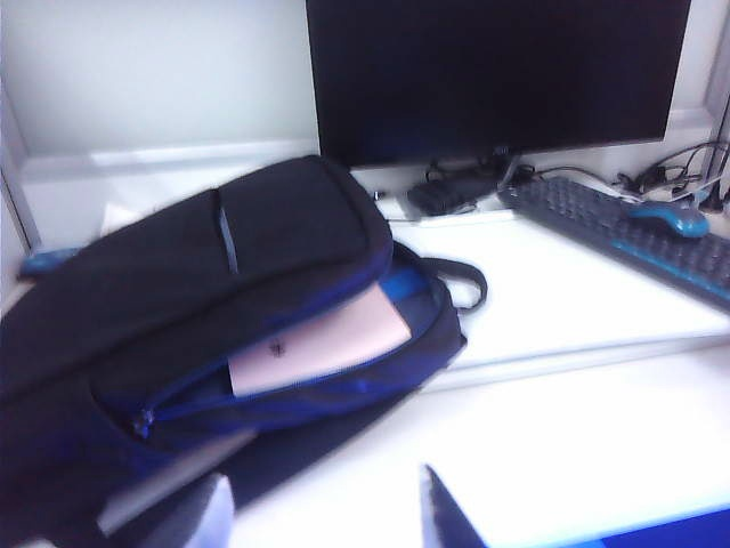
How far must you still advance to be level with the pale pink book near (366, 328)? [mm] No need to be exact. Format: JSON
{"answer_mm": 330}
